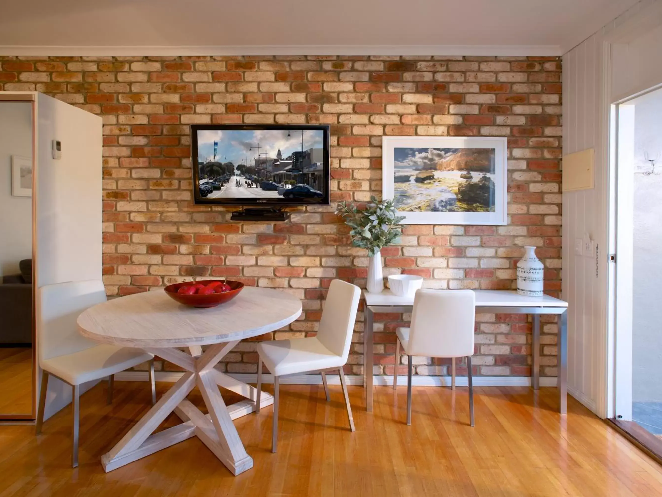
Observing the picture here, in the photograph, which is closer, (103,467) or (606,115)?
(103,467)

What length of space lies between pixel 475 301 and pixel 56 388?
2814 millimetres

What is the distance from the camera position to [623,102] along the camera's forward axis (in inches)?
94.5

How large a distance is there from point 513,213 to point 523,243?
25 centimetres

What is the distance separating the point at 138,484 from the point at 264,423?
76 cm

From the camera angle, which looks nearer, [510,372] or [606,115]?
[606,115]

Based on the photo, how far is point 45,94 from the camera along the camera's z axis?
2594 millimetres

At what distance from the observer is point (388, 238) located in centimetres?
277

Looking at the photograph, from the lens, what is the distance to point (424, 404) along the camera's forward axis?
2.69m

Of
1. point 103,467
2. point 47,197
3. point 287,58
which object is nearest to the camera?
point 103,467

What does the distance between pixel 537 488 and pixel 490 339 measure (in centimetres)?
126

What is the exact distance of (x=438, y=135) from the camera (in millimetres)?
2961

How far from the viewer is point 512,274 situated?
9.86 ft

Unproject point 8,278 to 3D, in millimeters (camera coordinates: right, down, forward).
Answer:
(-2036, 190, 2397)

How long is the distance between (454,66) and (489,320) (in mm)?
2001

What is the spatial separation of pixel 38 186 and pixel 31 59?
52.8 inches

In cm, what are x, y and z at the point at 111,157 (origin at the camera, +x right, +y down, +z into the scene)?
(-173, -72, 300)

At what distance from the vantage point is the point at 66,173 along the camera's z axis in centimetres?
261

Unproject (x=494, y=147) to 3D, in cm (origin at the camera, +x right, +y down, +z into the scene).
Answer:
(127, -78, 295)

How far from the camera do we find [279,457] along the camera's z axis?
6.84ft

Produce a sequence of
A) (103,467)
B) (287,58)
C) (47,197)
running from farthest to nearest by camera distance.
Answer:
(287,58), (47,197), (103,467)

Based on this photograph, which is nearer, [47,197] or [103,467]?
[103,467]

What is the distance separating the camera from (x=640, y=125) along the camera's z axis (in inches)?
116
